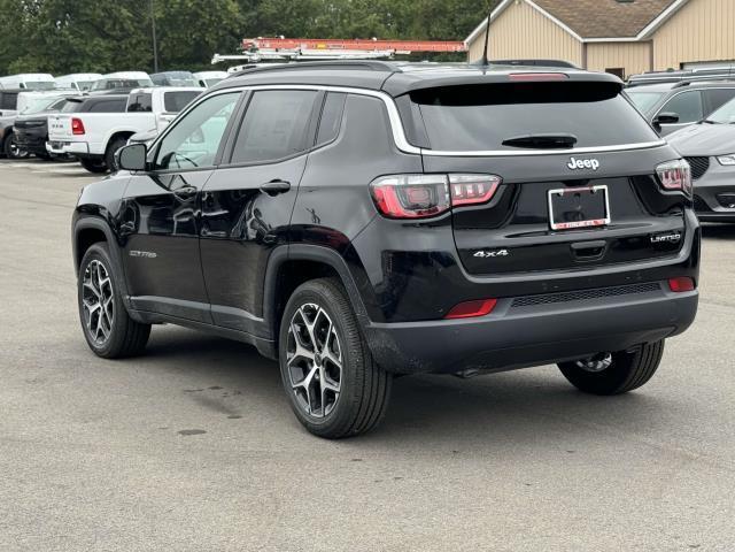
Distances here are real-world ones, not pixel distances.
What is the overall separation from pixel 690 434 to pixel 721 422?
28cm

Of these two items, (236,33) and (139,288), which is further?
(236,33)

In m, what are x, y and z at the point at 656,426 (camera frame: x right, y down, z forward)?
(1.38, 0.72, 6.40)

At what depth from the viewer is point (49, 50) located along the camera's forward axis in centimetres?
7731

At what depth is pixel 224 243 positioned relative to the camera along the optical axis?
6836 millimetres

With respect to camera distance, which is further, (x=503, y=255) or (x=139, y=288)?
(x=139, y=288)

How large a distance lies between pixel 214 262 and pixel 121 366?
1.48 m

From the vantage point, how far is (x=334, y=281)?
20.2ft

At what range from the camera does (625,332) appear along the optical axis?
6.00 m

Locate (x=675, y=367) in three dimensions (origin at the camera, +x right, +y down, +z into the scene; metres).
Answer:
(1.79, 0.53, 7.75)

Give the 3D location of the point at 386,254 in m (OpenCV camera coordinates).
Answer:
(0.08, -0.09, 5.71)

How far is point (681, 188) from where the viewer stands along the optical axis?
6.32 m

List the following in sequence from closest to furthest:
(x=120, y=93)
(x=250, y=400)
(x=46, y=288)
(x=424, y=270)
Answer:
1. (x=424, y=270)
2. (x=250, y=400)
3. (x=46, y=288)
4. (x=120, y=93)

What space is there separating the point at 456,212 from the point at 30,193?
769 inches

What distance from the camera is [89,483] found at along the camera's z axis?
5566 millimetres

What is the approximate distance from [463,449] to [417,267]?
3.08 feet

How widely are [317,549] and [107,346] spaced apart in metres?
3.84

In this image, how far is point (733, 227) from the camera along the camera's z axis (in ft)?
52.5

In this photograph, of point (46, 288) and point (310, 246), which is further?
point (46, 288)

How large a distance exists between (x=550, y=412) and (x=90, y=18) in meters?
74.3

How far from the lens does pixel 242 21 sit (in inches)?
3108

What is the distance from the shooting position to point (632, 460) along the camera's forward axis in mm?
5781

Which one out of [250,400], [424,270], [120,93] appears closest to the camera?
[424,270]
